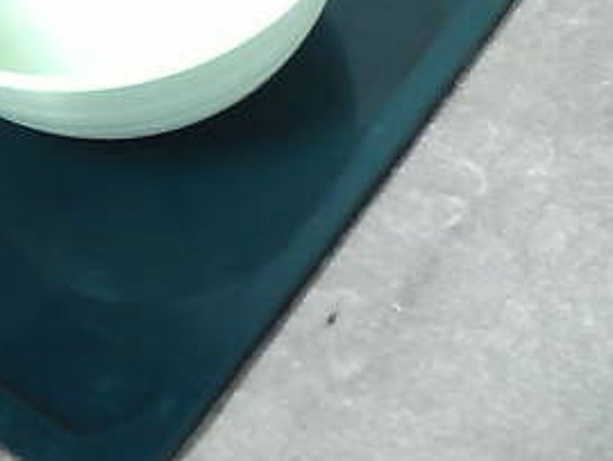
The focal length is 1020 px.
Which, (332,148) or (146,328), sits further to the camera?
(332,148)

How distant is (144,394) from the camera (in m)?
0.257

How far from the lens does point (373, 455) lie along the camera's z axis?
25.2cm

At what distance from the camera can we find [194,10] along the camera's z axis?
0.310 m

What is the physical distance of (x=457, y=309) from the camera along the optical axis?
27.0 centimetres

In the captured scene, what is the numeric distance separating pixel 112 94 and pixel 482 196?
10.8 centimetres

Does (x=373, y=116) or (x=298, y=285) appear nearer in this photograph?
(x=298, y=285)

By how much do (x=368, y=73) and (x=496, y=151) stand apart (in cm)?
4.4

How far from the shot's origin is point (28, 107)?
244 millimetres

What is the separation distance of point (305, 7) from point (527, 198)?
0.083 metres

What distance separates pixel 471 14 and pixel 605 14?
41 mm

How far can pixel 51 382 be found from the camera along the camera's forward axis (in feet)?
0.853

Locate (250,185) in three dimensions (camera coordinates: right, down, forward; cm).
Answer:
(-1.6, -1.3, 28.7)

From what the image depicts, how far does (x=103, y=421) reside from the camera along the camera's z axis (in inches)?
10.02

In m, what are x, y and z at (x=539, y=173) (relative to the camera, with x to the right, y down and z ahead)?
(0.064, -0.016, 0.289)

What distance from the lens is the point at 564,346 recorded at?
0.866ft

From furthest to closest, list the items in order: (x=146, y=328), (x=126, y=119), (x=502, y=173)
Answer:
(x=502, y=173)
(x=146, y=328)
(x=126, y=119)

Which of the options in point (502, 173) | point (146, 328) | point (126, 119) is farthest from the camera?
point (502, 173)

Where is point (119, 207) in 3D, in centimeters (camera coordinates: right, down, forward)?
(-5.2, -0.6, 28.5)

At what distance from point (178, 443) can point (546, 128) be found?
137mm

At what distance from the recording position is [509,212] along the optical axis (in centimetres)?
28.3

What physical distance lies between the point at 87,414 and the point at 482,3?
0.542 feet

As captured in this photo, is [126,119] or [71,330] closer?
[126,119]
